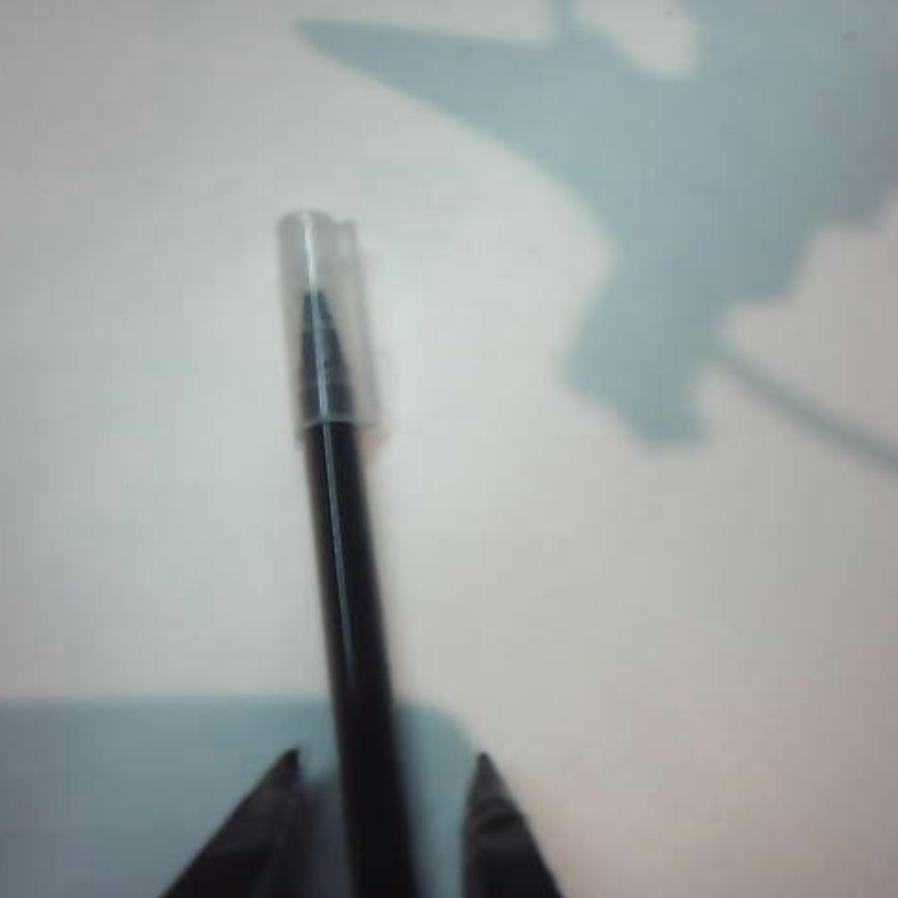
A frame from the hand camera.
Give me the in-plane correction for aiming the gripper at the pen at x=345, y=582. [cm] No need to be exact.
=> Left by 1 centimeter, up by 1 centimeter
